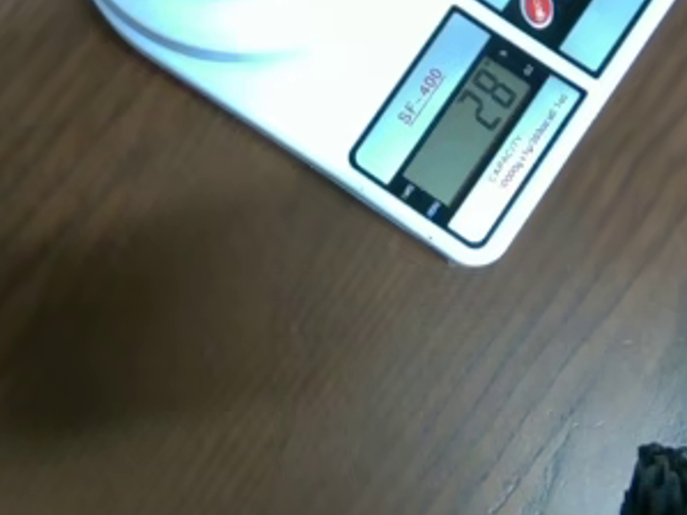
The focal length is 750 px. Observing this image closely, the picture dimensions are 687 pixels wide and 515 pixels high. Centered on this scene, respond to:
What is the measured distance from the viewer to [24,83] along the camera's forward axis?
0.950ft

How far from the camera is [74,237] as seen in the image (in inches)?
10.98

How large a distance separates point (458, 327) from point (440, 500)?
0.193 feet

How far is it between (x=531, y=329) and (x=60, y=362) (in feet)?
0.56

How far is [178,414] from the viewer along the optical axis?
0.27m

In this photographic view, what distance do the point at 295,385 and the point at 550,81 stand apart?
138 millimetres

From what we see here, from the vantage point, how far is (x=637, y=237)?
0.27 metres

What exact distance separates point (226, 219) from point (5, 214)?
8.9 cm

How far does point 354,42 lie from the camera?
0.853 ft

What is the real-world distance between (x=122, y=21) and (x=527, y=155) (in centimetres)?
15.4

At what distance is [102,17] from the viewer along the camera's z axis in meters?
0.29

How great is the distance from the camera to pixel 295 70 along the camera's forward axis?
26.0 cm

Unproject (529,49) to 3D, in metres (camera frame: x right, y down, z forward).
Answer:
(0.064, -0.072, 0.263)

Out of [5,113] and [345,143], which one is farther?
[5,113]

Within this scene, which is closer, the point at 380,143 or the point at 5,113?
the point at 380,143

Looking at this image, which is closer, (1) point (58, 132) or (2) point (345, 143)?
(2) point (345, 143)

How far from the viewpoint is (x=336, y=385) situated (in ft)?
0.87

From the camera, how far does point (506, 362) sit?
0.868 feet

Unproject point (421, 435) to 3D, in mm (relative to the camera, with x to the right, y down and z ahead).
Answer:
(26, 61, 262)

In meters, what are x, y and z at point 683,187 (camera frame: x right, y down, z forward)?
(0.118, -0.025, 0.270)

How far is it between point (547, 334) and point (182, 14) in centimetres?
16.9
